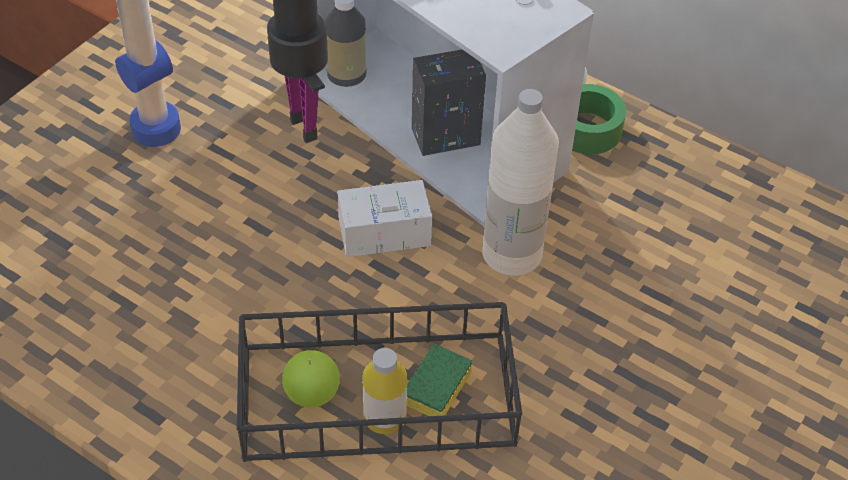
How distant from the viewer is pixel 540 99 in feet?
5.333

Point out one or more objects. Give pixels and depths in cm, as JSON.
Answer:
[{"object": "bottle", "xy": [346, 44], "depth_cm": 200.3}]

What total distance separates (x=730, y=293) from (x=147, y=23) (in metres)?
0.921

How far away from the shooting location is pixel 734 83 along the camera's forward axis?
225.8cm

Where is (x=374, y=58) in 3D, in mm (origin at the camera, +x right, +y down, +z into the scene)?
(-82, -302, 2118)

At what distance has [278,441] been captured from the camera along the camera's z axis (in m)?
1.650

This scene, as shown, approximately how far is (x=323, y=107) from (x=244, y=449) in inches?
25.82

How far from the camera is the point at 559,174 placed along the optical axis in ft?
6.413

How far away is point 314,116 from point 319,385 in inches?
13.75

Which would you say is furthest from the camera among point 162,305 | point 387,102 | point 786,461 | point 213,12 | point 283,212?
point 213,12

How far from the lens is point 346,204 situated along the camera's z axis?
1829 millimetres

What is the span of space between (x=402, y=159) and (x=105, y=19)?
110.9 cm

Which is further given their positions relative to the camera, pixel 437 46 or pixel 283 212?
pixel 437 46

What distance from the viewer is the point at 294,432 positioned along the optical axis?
166.0cm

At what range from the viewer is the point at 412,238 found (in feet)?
6.062

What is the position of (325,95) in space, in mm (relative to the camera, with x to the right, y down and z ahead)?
(-159, -234, 2058)

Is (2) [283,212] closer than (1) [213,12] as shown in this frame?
Yes

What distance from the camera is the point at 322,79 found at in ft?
6.832
